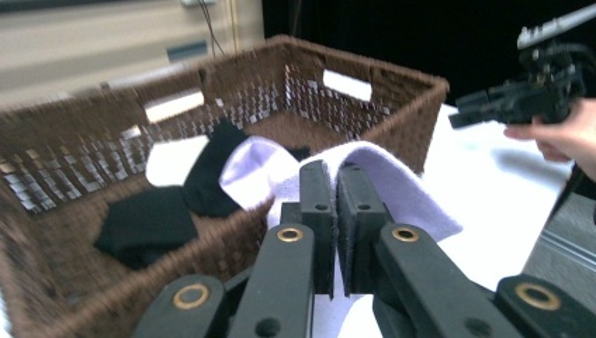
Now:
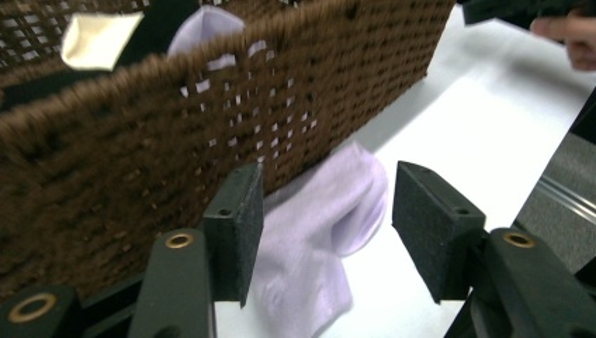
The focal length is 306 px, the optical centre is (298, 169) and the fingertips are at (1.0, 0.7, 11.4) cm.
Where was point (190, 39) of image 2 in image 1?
[240, 162]
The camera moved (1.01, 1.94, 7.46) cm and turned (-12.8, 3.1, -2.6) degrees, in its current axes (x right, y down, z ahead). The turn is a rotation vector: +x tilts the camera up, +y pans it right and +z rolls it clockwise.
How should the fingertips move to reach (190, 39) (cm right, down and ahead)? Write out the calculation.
Same point in image 1: (240, 162)
Lens distortion: small
With the camera's turn undone = (240, 162) rotated by (12.8, -3.1, 2.6) degrees = (222, 88)
Parallax in y = 88 - 39 = 49 px
Pixels from centre = 88 - 169 = -81 px
Depth = (focal length * move down - pixels from centre * move ahead) / parallax = (306 * 1.94 - (-81) * 7.46) / 49 = (593.64 - (-604.26)) / 49 = 1197.9 / 49 = 24.4 cm
Right of the camera = (x - centre x) * depth / focal length = (190 - 298) * 24.4 / 306 = -8.6 cm
Down from the camera = (y - centre y) * depth / focal length = (39 - 169) * 24.4 / 306 = -10.4 cm
Offset = (right, down, depth) - fingertips = (-8.6, -10.4, 24.4) - (1.0, 0.7, 11.4) = (-9.6, -11.1, 13.0) cm
Is that point where the fingertips would close? no
